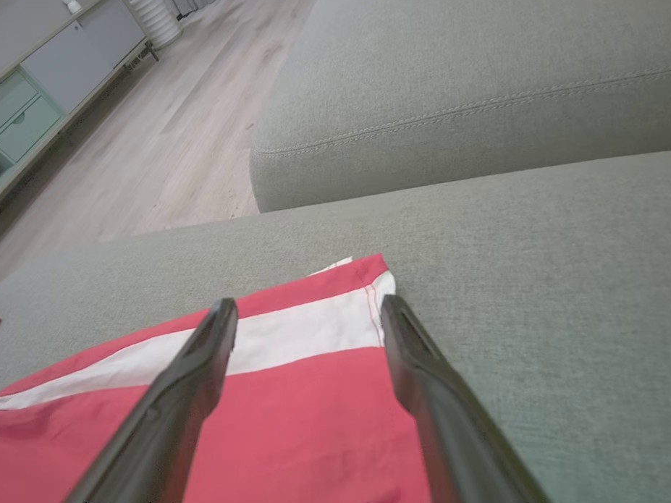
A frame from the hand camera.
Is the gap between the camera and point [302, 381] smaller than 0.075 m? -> No.
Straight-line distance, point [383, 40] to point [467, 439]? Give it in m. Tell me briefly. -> Best guess: 0.525 m.
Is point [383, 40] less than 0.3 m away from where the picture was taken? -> No.
